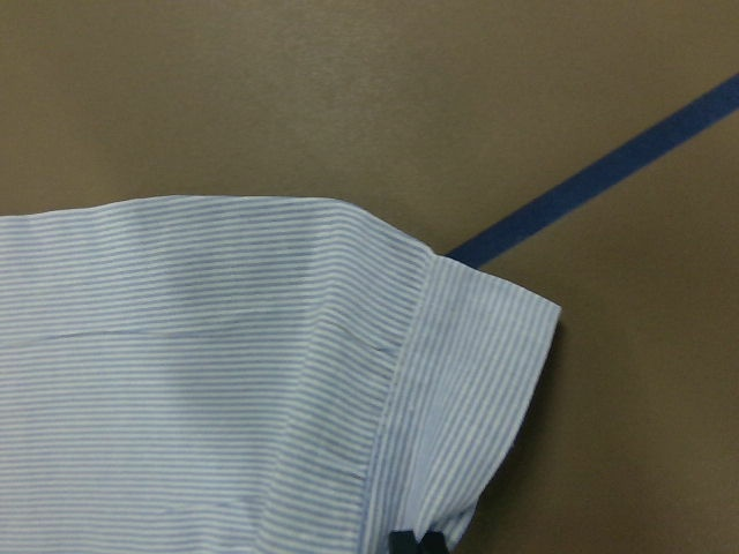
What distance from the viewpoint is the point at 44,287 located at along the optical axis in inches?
8.44

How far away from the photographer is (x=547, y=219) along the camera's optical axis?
0.594 feet

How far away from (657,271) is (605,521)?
8.3cm

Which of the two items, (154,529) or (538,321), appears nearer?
(538,321)

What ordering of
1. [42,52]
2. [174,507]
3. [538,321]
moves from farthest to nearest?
1. [42,52]
2. [174,507]
3. [538,321]

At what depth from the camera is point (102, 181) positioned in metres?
0.213

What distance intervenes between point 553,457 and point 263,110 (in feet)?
0.529

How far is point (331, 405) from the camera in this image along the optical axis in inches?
6.97

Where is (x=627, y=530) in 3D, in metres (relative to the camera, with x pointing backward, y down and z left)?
(-0.171, 0.082, -0.083)

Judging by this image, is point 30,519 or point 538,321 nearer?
point 538,321

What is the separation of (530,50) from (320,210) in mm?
92

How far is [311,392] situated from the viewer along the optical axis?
0.587 ft

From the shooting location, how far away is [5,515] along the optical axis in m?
0.210

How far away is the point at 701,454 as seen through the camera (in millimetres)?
169

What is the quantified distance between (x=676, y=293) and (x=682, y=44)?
0.083 m

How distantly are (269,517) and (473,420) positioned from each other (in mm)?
73

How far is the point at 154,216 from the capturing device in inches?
8.12

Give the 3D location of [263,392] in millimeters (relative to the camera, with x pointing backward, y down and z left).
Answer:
(-195, 43, 39)

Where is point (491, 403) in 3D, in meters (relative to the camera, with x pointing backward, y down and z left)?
(-0.166, 0.040, -0.037)

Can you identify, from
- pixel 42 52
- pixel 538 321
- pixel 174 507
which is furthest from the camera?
pixel 42 52

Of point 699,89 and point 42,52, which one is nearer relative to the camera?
point 699,89

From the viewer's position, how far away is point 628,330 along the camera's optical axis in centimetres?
17.5

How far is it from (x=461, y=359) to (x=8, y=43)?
0.228 meters
